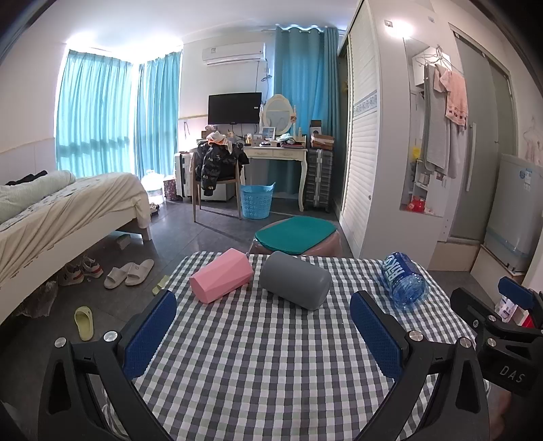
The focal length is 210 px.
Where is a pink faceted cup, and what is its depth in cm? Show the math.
Position in the image: (221, 275)
Edge pixels: (192, 291), (248, 260)
Size in the image = √((248 − 192)² + (291 − 260)²) = 64 px
True size ≈ 10.8 cm
Depth = focal length × true size ÷ size in the image = 210 × 10.8 ÷ 64 = 35.4 cm
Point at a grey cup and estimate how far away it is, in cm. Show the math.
Position in the image: (296, 280)
Edge pixels: (286, 299), (303, 260)
Size in the image = √((303 − 286)² + (299 − 260)²) = 43 px
True size ≈ 6.9 cm
Depth = focal length × true size ÷ size in the image = 210 × 6.9 ÷ 43 = 33.7 cm
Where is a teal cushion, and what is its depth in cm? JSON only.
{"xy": [294, 234], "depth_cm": 69.4}
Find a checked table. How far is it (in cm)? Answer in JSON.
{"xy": [265, 356], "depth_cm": 23.9}
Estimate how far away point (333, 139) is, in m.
2.064
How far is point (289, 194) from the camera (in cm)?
269.1
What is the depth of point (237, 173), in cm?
189.0
